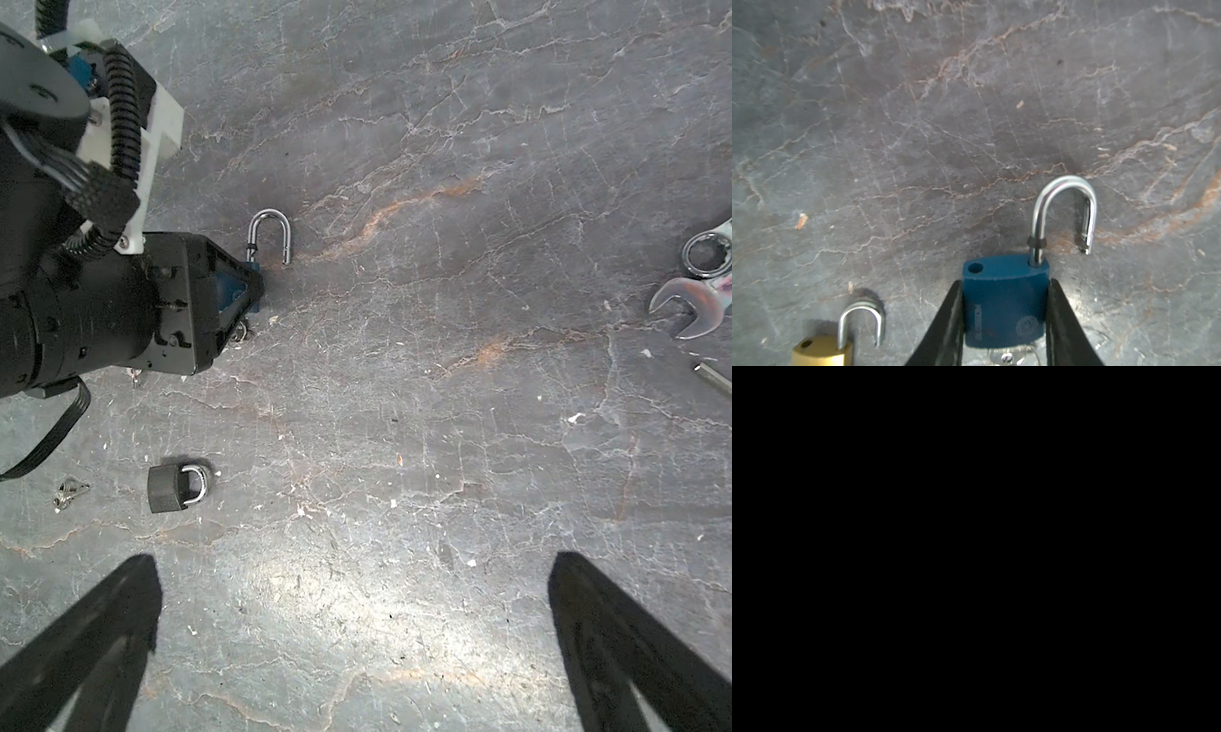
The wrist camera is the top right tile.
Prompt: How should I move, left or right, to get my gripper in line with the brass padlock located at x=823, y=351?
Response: Left for the brass padlock located at x=823, y=351.

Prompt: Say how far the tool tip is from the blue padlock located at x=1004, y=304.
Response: I'd put it at 1.7 centimeters.

